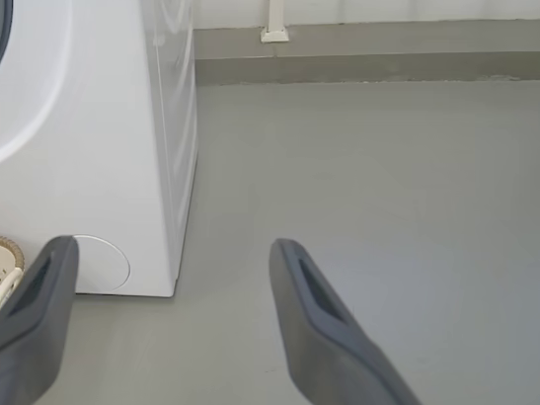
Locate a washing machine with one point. (80, 143)
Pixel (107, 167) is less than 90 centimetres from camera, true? yes
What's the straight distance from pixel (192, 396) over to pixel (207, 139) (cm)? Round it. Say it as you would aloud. fifty-six centimetres
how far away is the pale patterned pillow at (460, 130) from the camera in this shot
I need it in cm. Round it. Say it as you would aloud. not in the image
